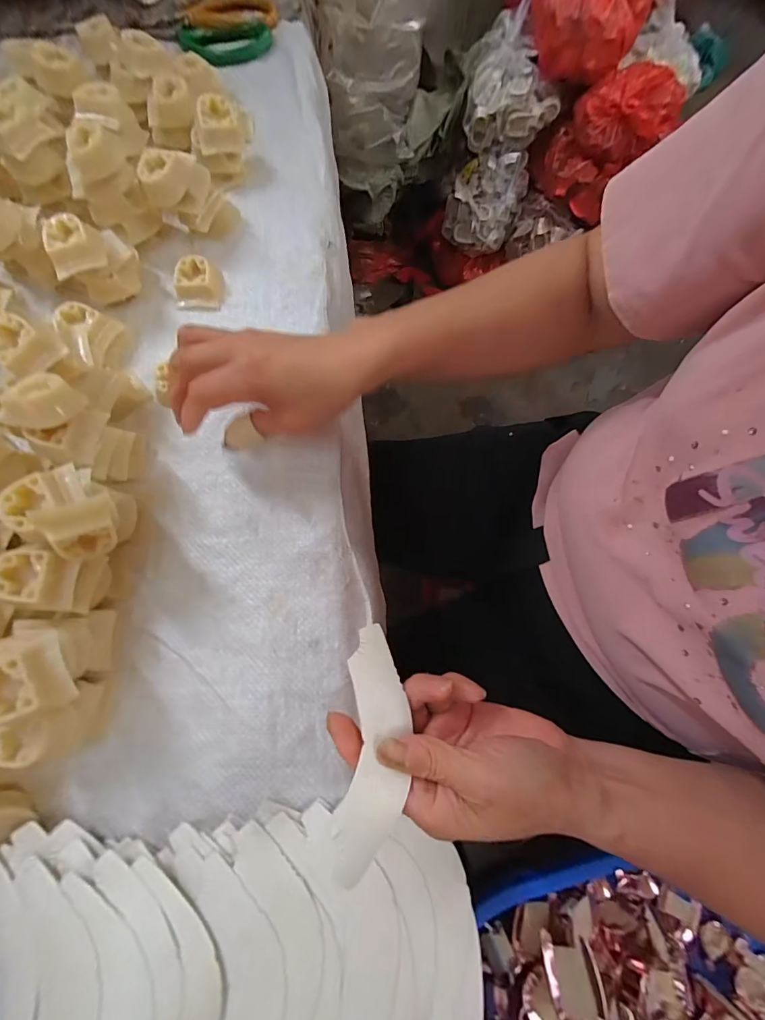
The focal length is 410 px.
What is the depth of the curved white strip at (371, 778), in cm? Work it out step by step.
Endpoints: (378, 624), (350, 888)
True size ≈ 14.3 cm
Apparent size = √((378 − 350)² + (888 − 624)²) = 265 px
Depth = focal length × true size ÷ apparent size = 410 × 14.3 ÷ 265 = 22.1 cm
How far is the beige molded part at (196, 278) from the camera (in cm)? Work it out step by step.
Endpoints: (198, 254), (198, 310)
True size ≈ 4.7 cm
Apparent size = 310 − 254 = 56 px
Depth = focal length × true size ÷ apparent size = 410 × 4.7 ÷ 56 = 34.4 cm
